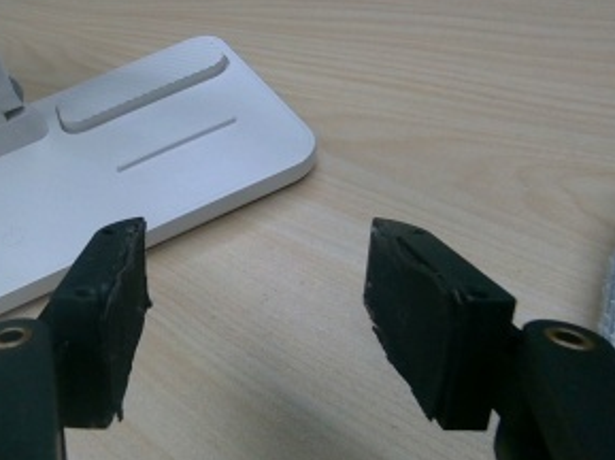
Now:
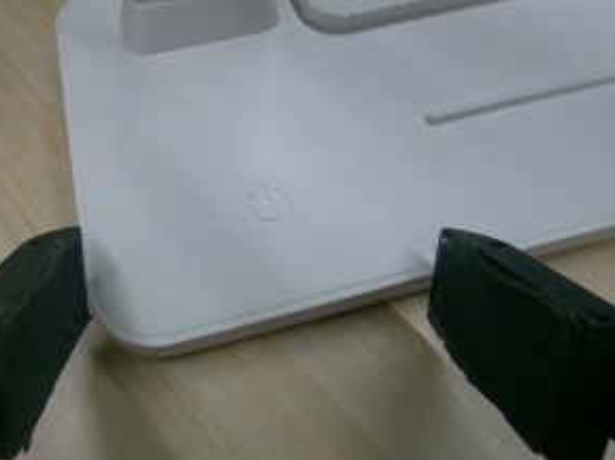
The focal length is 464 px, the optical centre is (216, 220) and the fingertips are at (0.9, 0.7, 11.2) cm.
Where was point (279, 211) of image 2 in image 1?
[19, 239]
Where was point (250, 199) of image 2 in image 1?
[4, 236]
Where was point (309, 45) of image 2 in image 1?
[63, 142]
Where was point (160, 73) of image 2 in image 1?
out of view
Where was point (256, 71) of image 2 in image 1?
[29, 163]
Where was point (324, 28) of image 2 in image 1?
[72, 130]
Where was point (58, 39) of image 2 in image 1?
out of view
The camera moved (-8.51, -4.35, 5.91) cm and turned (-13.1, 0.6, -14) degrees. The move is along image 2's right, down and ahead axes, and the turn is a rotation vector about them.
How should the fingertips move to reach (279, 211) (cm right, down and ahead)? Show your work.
In image 1: (19, 239)
Lens distortion: small
Corrected for the turn = (19, 239) rotated by (13.1, -0.6, 14) degrees = (22, 82)
Shift in x = 22 − 279 = -257 px
Pixels from centre = 22 − 216 = -194 px
Depth = (focal length × move right − pixels from centre × move ahead) ÷ shift = (464 × (-8.51) − (-194) × 5.91) ÷ (-257) = (-3948.64 − (-1146.54)) ÷ (-257) = -2802.1 ÷ (-257) = 10.9 cm
Right of the camera = (x − centre x) × depth ÷ focal length = (279 − 216) × 10.9 ÷ 464 = 1.5 cm
Down from the camera = (y − centre y) × depth ÷ focal length = (211 − 220) × 10.9 ÷ 464 = -0.2 cm
Offset = (right, down, depth) − fingertips = (1.5, -0.2, 10.9) − (0.9, 0.7, 11.2) = (0.6, -0.9, -0.3) cm
If I closed now, would that point be between the fingertips? yes
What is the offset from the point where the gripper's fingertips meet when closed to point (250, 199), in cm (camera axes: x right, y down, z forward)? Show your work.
In image 1: (4, 236)
Lens distortion: small
Corrected for the turn = (4, 236) rotated by (13.1, -0.6, 14) degrees = (7, 75)
Shift in x = 7 − 250 = -243 px
Pixels from centre = 7 − 216 = -209 px
Depth = (focal length × move right − pixels from centre × move ahead) ÷ shift = (464 × (-8.51) − (-209) × 5.91) ÷ (-243) = (-3948.64 − (-1235.19)) ÷ (-243) = -2713.45 ÷ (-243) = 11.2 cm
Right of the camera = (x − centre x) × depth ÷ focal length = (250 − 216) × 11.2 ÷ 464 = 0.8 cm
Down from the camera = (y − centre y) × depth ÷ focal length = (199 − 220) × 11.2 ÷ 464 = -0.5 cm
Offset = (right, down, depth) − fingertips = (0.8, -0.5, 11.2) − (0.9, 0.7, 11.2) = (-0.1, -1.2, 0.0) cm
If I closed now, would that point be between the fingertips? maybe
